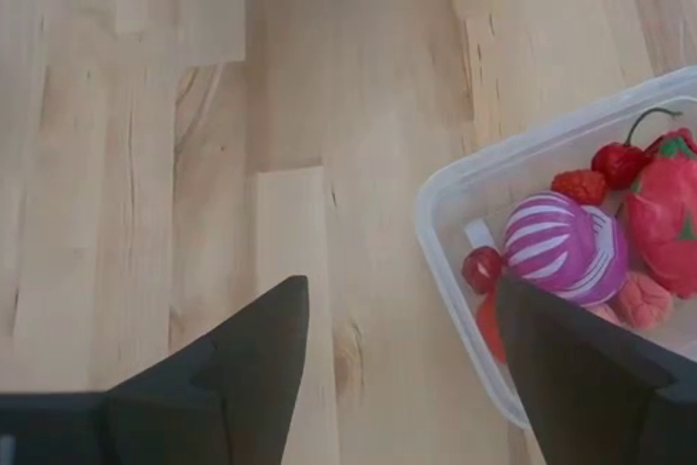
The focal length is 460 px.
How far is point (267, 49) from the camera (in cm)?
30.0
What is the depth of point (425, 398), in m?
0.24
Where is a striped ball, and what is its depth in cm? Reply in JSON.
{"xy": [548, 250], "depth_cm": 20.8}
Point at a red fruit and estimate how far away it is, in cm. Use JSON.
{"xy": [481, 270], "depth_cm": 22.9}
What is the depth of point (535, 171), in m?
0.27
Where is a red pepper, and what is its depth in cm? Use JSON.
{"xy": [620, 160], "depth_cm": 23.7}
